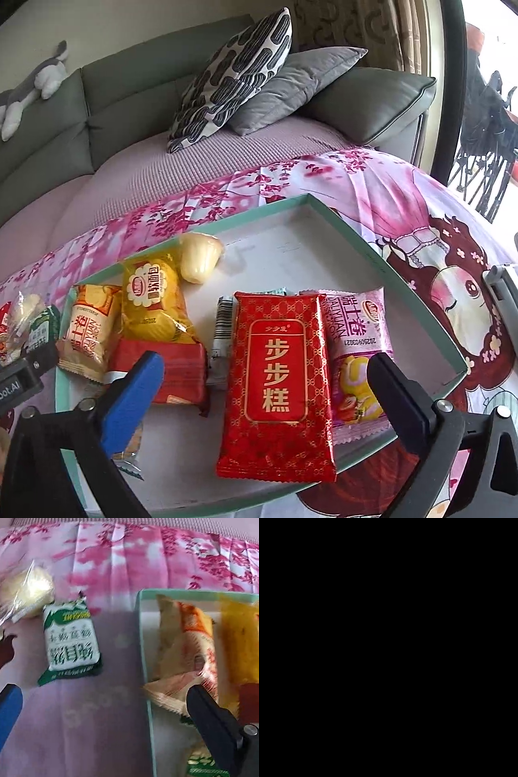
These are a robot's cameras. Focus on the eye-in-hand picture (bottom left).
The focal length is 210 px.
<question>Set the gripper width for the green packet at x=70, y=641: how wide is it (inches)? Tell me briefly.</question>
<answer>Close to 1.6 inches.</answer>
<question>At what distance from the camera does the green packet at x=70, y=641 appear (inches)? Tell me briefly.</question>
<answer>Roughly 6.2 inches from the viewpoint.</answer>
